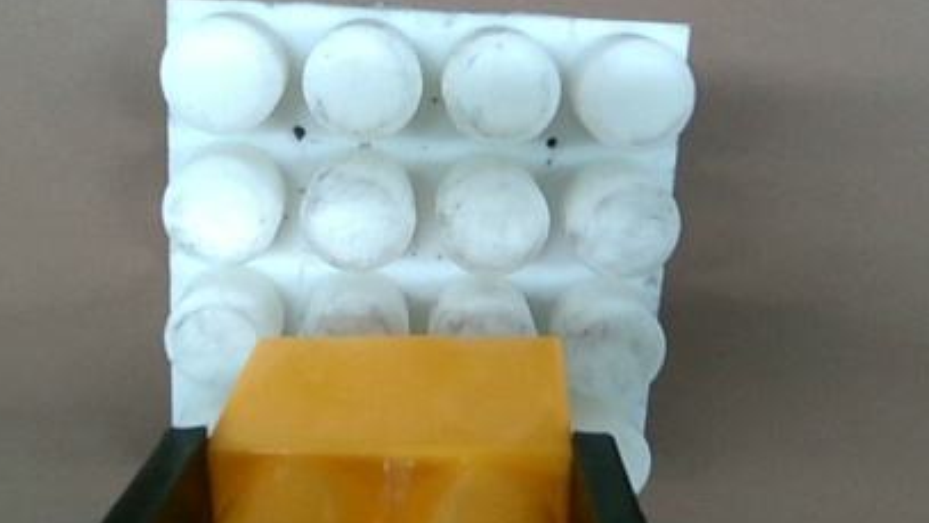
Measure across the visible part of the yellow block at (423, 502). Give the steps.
True size ≈ 5.8 cm
Endpoints: (211, 502), (569, 502)
Apparent size = 569 − 211 = 358 px
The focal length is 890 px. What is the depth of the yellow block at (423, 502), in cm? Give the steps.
Distance from the camera = focal length × true size ÷ apparent size = 890 × 5.8 ÷ 358 = 14.4 cm
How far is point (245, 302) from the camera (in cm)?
20.2
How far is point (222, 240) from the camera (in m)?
0.20
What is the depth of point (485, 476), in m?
0.14
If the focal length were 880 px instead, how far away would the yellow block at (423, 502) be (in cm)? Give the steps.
Distance from the camera = focal length × true size ÷ apparent size = 880 × 5.8 ÷ 358 = 14.3 cm
